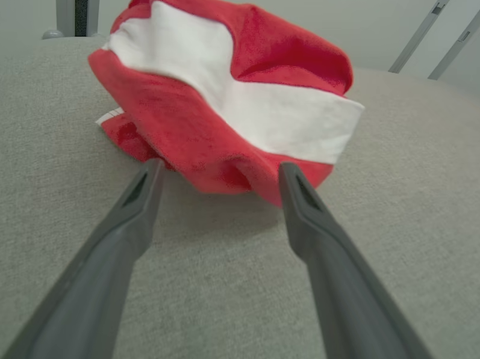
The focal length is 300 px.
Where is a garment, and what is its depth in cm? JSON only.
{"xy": [227, 82], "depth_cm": 12.9}
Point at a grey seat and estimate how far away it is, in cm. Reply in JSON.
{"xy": [465, 205], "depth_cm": 25.9}
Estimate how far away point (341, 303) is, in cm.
6.1
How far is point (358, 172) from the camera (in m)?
0.244
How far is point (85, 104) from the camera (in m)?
0.233
